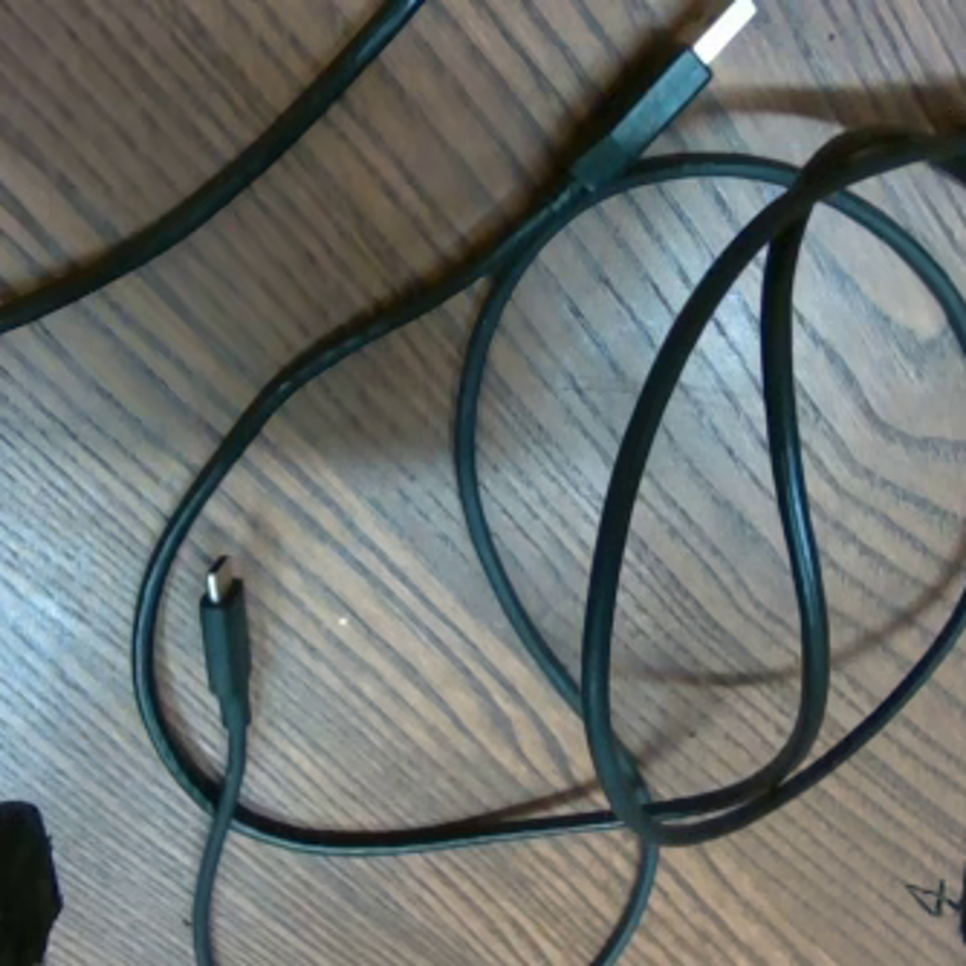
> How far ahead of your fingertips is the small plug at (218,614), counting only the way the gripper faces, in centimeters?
The small plug at (218,614): 10.0 centimeters.
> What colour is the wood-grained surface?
Greyish brown
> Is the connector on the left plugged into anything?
No, its tip is free
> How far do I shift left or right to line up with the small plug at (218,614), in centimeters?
About 6.3 centimeters left, I think.
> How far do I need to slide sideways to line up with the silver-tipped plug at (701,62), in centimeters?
That's 3.2 centimeters right.
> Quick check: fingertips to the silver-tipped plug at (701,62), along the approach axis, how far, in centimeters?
Approximately 10.7 centimeters.
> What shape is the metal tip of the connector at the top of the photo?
Flat and rectangular
